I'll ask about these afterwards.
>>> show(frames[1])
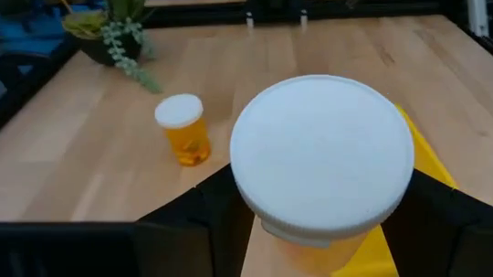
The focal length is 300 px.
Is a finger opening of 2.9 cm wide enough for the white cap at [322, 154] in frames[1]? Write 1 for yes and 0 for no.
0
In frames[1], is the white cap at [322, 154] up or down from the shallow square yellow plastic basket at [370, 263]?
Up.
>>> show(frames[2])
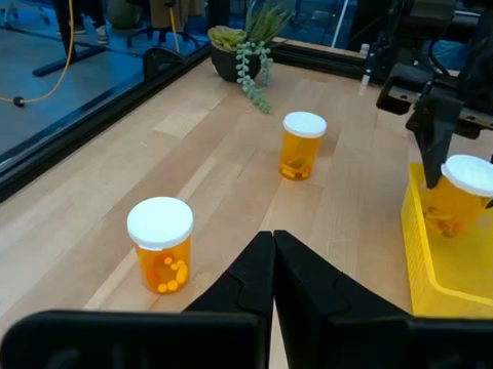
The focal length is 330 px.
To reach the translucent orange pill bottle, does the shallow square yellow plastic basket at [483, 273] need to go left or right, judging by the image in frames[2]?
Left.
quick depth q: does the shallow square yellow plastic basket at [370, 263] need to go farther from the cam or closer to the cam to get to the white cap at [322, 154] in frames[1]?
Closer.
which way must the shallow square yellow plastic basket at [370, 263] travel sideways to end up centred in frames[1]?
Left.
